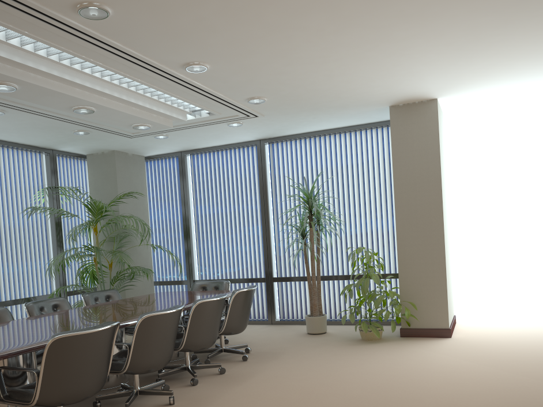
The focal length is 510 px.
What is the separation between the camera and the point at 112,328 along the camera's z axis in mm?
3710

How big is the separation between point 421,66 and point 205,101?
241 centimetres

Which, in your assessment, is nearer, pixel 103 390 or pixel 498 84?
pixel 103 390

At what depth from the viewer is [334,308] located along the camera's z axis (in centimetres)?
799

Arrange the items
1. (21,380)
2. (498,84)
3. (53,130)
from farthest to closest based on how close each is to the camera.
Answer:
(53,130) → (498,84) → (21,380)

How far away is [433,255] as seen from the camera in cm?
649

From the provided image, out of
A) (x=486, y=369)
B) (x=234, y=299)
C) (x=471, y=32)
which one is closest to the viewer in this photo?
(x=471, y=32)

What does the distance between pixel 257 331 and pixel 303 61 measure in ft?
14.1

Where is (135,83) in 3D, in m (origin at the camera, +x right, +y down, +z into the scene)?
(-1.38, -1.21, 5.35)

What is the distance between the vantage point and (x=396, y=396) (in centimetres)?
415

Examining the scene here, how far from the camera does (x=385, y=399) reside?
13.4ft

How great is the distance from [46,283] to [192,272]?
7.68 feet

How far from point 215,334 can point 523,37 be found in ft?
13.2

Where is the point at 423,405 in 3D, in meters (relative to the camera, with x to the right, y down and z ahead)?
(1.22, 1.60, 3.89)

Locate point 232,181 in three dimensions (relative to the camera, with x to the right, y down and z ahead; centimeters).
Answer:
(-68, -36, 879)

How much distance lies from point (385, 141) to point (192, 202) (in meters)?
3.51

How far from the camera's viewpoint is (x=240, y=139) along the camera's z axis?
8361 mm

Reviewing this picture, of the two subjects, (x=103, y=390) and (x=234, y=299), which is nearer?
(x=103, y=390)

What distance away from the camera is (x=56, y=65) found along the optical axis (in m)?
4.59

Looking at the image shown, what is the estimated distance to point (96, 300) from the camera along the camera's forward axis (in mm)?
6736

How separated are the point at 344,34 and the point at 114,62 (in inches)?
79.3

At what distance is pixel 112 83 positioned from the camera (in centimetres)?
521

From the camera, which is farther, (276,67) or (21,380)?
(276,67)
